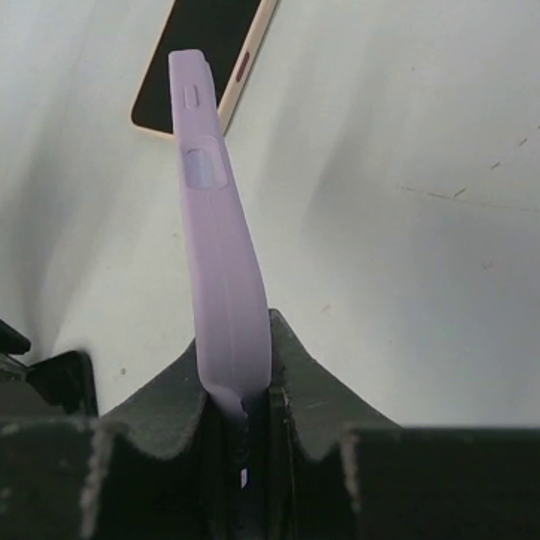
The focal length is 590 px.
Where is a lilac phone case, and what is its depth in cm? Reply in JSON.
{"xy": [230, 303], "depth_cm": 9.9}
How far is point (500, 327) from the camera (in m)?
0.25
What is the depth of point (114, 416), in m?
0.08
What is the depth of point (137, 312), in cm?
35.3
